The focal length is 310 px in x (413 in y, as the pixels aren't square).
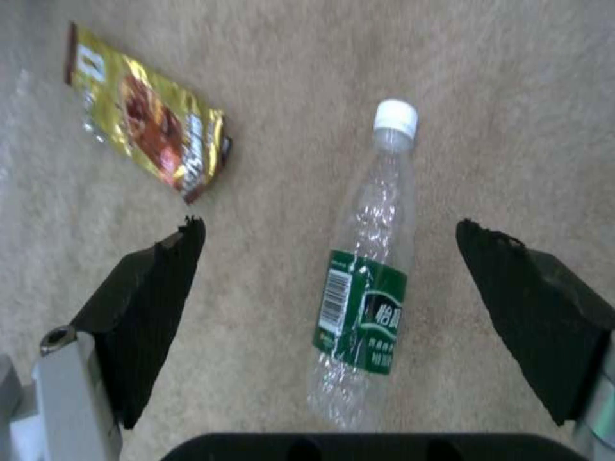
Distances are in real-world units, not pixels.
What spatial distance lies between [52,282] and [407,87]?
0.420 meters

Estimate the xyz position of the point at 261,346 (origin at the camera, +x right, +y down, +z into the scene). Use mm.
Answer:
(-46, 82, 301)

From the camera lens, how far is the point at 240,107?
310 millimetres

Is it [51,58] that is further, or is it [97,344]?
[51,58]

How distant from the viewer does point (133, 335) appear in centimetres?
7.8

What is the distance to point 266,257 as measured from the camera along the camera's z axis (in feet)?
0.989

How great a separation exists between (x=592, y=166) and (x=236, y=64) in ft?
1.030

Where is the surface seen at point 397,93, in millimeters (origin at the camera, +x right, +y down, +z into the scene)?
(79, -93, 277)

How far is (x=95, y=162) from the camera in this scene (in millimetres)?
352

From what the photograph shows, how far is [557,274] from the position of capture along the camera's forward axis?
0.280ft

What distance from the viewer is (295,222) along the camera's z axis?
295 mm

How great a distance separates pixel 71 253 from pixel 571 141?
499 mm

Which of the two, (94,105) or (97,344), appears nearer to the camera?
(97,344)

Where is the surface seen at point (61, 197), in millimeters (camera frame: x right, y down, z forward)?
(-288, -31, 363)

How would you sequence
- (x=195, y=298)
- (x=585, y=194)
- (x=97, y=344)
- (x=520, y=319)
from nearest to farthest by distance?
(x=97, y=344) < (x=520, y=319) < (x=585, y=194) < (x=195, y=298)

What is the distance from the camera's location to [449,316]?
0.867ft

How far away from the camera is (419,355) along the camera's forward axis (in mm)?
269

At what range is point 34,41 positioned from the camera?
376mm

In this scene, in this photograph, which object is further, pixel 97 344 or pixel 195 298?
pixel 195 298

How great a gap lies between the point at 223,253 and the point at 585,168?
31.3cm

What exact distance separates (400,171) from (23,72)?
0.453 meters

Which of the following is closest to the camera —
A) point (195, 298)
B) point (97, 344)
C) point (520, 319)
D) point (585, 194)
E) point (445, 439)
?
point (445, 439)

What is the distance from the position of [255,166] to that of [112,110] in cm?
16.9
